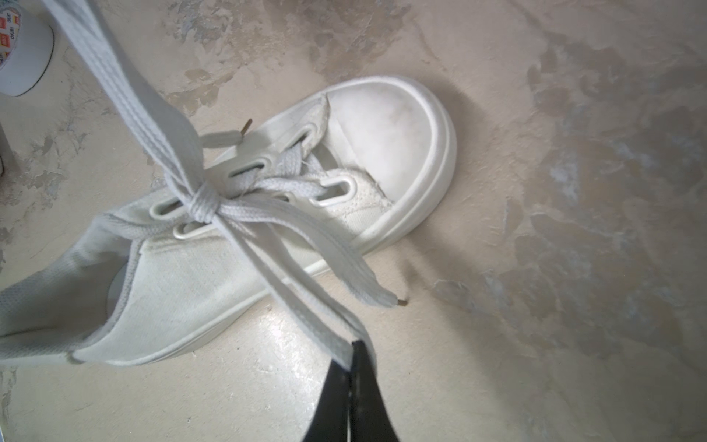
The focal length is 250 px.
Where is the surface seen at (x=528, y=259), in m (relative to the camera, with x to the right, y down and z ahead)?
(0.101, 0.022, 0.141)

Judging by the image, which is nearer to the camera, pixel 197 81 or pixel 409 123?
pixel 409 123

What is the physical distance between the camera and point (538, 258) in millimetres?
140

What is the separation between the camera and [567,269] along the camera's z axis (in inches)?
5.36

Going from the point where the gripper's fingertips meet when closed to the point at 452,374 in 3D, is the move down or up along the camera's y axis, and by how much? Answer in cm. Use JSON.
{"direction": "down", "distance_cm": 3.3}

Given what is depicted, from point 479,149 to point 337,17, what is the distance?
5.76 inches

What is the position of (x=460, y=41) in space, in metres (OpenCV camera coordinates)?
(0.075, -0.112, 0.169)

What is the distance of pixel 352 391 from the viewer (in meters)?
0.07

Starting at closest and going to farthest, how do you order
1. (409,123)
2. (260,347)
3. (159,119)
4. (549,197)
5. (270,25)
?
(159,119) < (409,123) < (549,197) < (260,347) < (270,25)

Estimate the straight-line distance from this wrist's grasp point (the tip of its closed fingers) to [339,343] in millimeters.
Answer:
11

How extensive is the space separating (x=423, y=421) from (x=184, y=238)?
0.16m

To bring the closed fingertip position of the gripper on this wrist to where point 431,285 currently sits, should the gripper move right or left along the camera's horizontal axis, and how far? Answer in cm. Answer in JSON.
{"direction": "right", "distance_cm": 5.0}

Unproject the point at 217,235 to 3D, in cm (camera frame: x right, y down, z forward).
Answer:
(-6.3, 0.8, 11.7)

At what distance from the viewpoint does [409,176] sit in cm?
11.7

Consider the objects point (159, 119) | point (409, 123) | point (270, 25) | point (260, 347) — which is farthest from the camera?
point (270, 25)

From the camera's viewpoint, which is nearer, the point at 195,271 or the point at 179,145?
the point at 179,145

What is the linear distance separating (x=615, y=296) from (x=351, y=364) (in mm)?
147

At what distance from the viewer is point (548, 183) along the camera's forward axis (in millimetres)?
144

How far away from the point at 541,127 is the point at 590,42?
5.6 cm

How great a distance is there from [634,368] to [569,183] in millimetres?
92

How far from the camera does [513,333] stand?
0.14 meters

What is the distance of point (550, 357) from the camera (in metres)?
0.13

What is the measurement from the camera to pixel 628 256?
0.13 m

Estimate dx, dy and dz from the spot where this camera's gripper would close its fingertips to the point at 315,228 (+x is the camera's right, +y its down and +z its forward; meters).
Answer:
(-0.015, -0.046, 0.020)

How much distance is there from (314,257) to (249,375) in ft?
0.36

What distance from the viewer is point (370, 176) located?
0.388 ft
